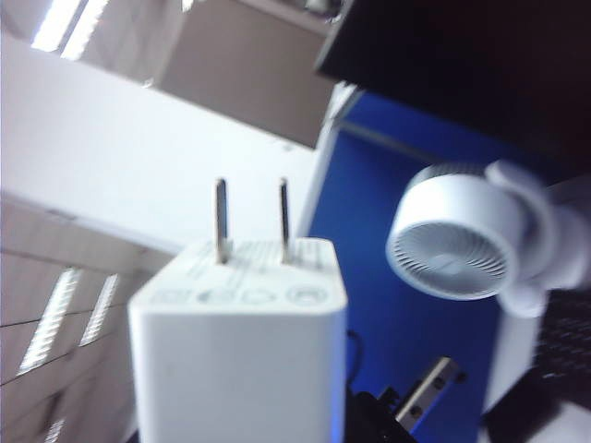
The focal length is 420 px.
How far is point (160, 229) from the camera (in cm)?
182.1
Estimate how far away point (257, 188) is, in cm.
191.9
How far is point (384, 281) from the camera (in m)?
0.798
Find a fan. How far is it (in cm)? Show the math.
Location: (478, 233)
Edge pixels: (480, 297), (513, 163)
Apparent span = √((513 − 480)² + (297 − 163)²) = 138 px
Actual span ≈ 21.7 cm
Distance from the camera = focal length × actual span / apparent span = 420 × 21.7 / 138 = 66.0 cm
